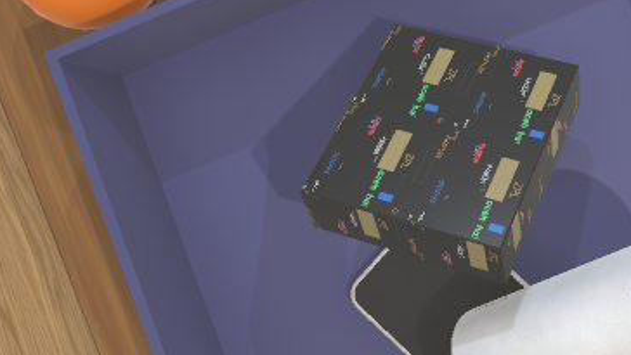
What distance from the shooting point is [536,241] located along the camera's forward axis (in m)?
0.53

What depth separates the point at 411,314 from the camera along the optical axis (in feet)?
1.74

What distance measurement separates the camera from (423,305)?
1.737 feet

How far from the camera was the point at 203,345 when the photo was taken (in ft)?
1.77

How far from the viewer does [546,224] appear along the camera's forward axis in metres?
0.52

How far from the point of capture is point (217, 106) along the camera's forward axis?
0.57m

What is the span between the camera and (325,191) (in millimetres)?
469

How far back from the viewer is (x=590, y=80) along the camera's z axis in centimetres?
52.0

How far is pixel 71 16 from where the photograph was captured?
531 mm
